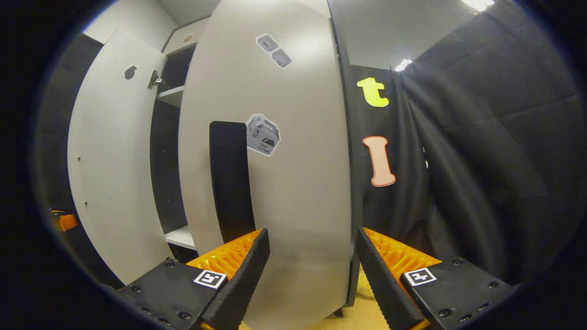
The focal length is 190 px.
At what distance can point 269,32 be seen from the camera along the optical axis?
27.9 cm

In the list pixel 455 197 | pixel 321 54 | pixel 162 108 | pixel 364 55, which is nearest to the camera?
pixel 321 54

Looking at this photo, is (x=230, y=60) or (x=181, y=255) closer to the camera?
(x=230, y=60)

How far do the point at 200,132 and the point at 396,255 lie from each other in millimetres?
321

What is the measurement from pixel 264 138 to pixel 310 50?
208mm

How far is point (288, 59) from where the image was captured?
0.916 ft

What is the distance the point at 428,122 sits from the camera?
2.493 feet

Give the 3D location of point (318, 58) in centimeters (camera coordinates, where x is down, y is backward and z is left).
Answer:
(-21.9, -27.8, -4.1)

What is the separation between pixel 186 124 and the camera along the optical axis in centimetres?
28.2

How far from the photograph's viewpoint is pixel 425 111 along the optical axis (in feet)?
2.510

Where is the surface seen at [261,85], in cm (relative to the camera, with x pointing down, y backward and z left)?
(-15.0, -28.0, 5.6)

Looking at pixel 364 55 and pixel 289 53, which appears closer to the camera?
pixel 289 53

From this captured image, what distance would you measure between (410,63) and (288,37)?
99.4 cm

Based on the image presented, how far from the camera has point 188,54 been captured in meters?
0.416

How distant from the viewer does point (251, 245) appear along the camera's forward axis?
0.127 m

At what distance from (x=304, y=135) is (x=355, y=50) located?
1087 millimetres

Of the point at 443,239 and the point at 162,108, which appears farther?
the point at 443,239

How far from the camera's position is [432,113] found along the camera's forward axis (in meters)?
0.714

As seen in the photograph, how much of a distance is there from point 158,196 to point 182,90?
1.130 feet

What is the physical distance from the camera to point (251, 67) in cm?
28.0

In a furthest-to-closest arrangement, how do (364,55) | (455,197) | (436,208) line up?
(364,55) → (436,208) → (455,197)

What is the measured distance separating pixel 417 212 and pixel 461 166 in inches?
15.03

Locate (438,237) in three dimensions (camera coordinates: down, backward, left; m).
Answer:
(0.444, -0.656, -0.727)
